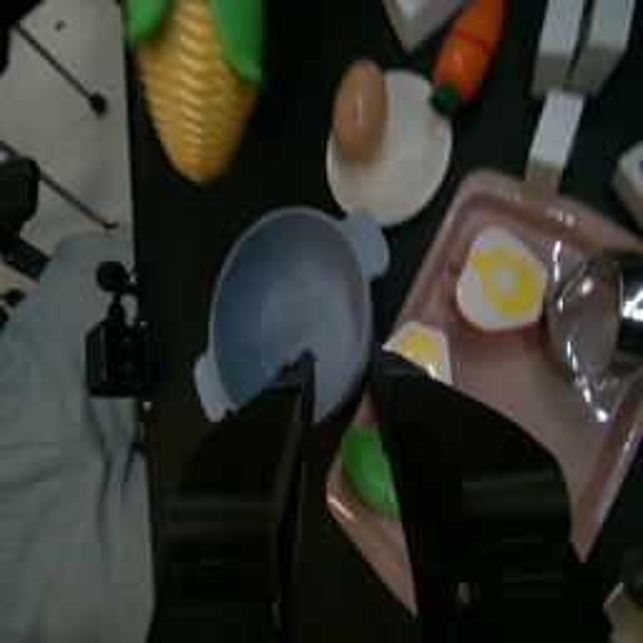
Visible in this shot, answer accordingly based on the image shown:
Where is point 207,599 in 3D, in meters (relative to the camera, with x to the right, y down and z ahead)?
(-0.019, 0.036, 0.067)

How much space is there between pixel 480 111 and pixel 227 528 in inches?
11.51

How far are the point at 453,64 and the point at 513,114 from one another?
52 millimetres

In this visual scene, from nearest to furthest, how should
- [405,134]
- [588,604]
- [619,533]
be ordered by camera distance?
1. [588,604]
2. [619,533]
3. [405,134]

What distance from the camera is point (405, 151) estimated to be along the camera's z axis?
303mm

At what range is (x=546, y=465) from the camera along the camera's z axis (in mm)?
74

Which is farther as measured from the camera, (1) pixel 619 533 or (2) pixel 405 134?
(2) pixel 405 134

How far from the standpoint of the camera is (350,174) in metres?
0.32

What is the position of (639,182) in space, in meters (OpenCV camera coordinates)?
(0.185, -0.061, 0.227)

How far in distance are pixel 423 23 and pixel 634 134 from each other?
0.15m

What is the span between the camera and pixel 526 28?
0.935 ft

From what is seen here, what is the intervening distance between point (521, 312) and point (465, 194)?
0.239ft

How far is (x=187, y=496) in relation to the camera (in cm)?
7.2

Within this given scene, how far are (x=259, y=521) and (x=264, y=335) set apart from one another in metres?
0.24

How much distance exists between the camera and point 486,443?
0.08m

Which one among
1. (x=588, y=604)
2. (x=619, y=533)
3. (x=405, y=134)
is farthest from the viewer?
(x=405, y=134)

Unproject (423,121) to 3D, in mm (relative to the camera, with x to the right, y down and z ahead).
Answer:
(78, -115, 299)

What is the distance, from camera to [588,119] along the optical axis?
0.26 m

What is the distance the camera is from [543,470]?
0.239ft

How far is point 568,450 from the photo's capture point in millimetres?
232

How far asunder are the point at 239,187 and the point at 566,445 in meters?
0.28

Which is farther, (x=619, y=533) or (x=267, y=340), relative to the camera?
(x=267, y=340)
